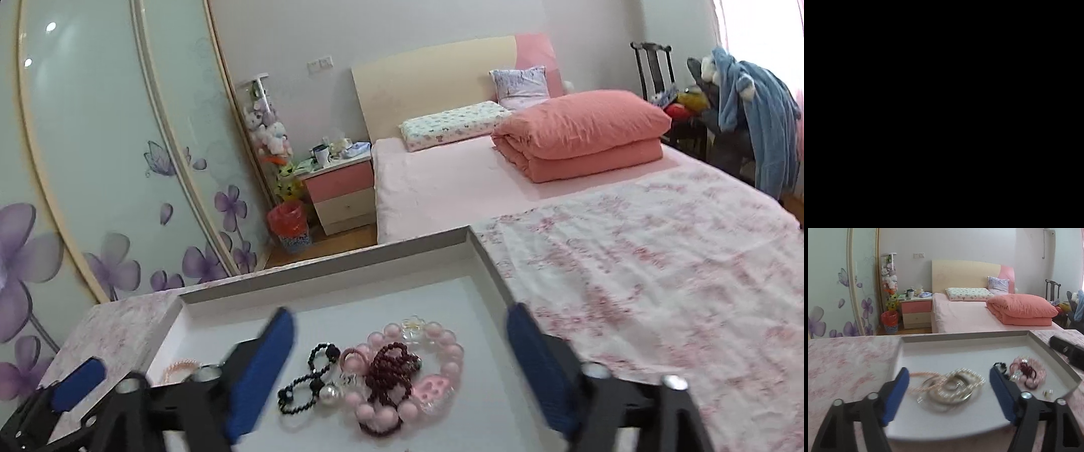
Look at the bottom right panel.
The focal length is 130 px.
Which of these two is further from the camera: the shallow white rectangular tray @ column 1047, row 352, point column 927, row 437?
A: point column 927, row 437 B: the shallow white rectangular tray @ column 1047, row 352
B
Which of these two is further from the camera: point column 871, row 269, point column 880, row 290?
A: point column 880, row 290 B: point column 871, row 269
A
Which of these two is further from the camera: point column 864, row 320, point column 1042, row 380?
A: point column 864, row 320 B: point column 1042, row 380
A
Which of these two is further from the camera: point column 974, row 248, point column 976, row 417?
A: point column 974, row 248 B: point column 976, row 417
A
